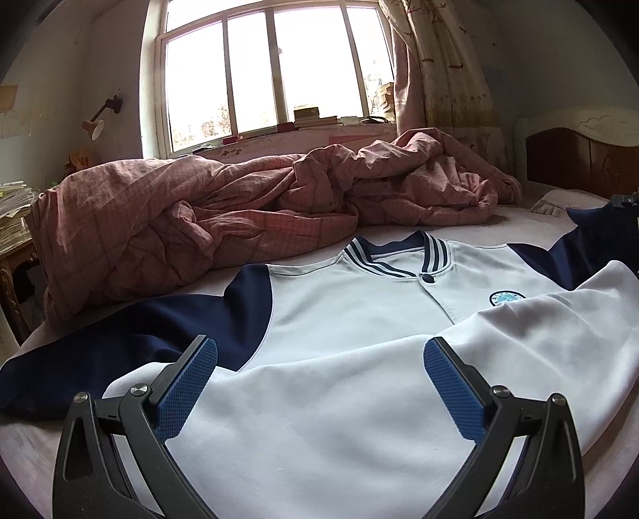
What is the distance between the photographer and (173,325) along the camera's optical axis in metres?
0.253

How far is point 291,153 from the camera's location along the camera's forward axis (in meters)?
1.055

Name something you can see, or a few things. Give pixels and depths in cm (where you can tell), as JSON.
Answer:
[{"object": "crumpled quilt", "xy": [240, 208], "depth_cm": 49.2}, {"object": "jacket", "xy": [360, 319], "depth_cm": 25.5}, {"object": "window", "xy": [272, 72]}, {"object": "bed", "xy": [519, 224], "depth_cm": 50.1}, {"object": "pillow", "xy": [567, 200]}, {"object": "headboard", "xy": [579, 160]}]

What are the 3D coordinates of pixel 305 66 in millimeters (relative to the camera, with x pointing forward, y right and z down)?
(1030, -68, -1108)

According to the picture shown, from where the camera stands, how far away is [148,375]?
12.8 centimetres

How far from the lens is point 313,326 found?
0.257 m

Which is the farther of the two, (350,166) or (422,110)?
(422,110)

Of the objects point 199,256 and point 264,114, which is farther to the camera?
point 264,114

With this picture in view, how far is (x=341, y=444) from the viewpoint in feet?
0.411

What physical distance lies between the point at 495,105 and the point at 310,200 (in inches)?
47.78

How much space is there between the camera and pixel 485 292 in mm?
273

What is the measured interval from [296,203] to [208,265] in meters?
0.236

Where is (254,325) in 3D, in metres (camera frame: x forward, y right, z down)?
(0.265, -0.072, 0.067)

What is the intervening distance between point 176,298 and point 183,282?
93mm

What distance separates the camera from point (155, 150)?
1105mm

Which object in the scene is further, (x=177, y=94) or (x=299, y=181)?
(x=177, y=94)

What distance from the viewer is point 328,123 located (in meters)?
1.028

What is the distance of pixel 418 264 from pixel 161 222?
44.3cm
